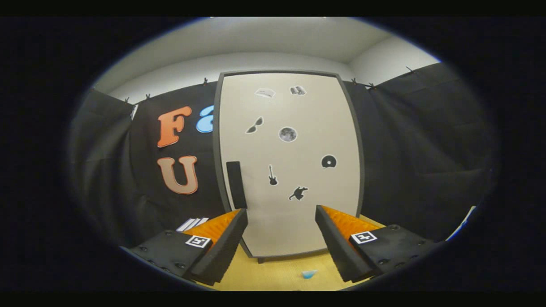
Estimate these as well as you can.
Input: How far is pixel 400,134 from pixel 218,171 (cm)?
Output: 114.7 centimetres.
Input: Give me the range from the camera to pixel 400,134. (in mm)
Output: 752 millimetres.
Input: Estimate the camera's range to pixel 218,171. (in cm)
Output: 35.8 centimetres.
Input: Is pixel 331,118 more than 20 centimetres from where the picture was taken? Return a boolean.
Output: True
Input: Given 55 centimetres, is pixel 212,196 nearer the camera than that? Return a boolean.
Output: False
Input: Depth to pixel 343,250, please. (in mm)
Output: 62 millimetres.
